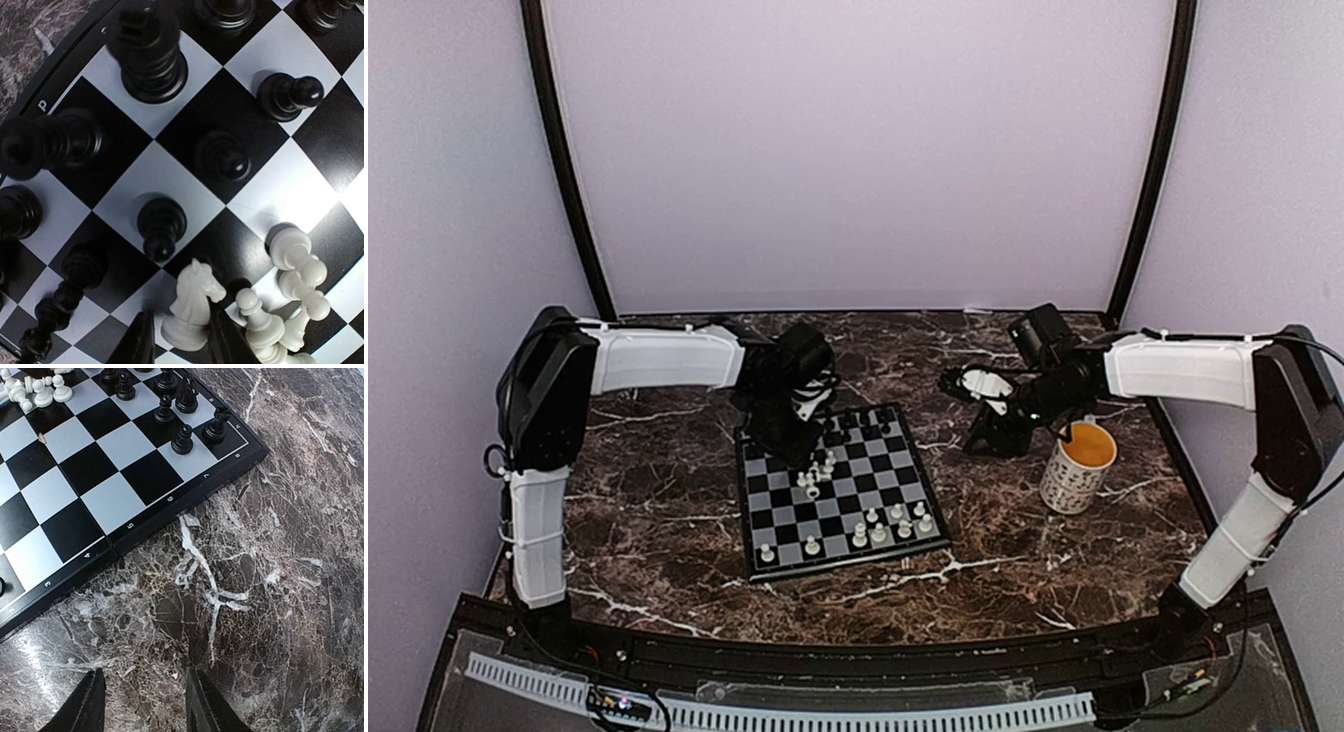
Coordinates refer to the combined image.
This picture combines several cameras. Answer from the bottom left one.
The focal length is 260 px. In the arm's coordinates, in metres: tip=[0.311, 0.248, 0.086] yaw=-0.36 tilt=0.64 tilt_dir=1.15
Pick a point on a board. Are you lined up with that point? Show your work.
Board: at (106, 497)
Spot straight below the gripper: (141, 648)
Error right in the image ≈ -0.022 m
Error up in the image ≈ 0.099 m
Image right, in the arm's axes = (cos(yaw), sin(yaw)) = (cos(-0.36), sin(-0.36)) = (0.936, -0.352)
Image up, in the arm's axes = (-sin(yaw), cos(yaw)) = (0.352, 0.936)
Move = error right · image right + error up · image up = -0.022 · (0.936, -0.352) + 0.099 · (0.352, 0.936) = (0.014, 0.100) m
Goal = tip + move = (0.311, 0.248) + (0.014, 0.100) = (0.325, 0.348) m
Distance to move = √(0.014² + 0.100²) = 0.101 m
Lined up (within 0.02 m)? 0.101 ≥ 0.02, so no
